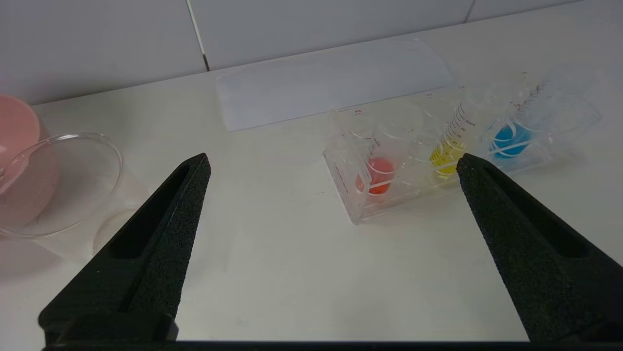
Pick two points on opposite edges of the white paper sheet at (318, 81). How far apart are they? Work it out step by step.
True size: about 30.0 cm
Edges: (220, 102), (437, 56)
Size in the image = sqrt((437 - 220)^2 + (102 - 56)^2) = 222 px
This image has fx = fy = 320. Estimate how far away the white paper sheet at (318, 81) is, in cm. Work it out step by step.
Depth = focal length * true size / size in the image = 320 * 30.0 / 222 = 43.2 cm
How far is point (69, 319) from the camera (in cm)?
6.0
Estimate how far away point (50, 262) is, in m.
0.279
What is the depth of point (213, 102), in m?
0.385
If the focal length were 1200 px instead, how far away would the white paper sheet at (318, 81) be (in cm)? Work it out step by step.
Depth = focal length * true size / size in the image = 1200 * 30.0 / 222 = 162.2 cm
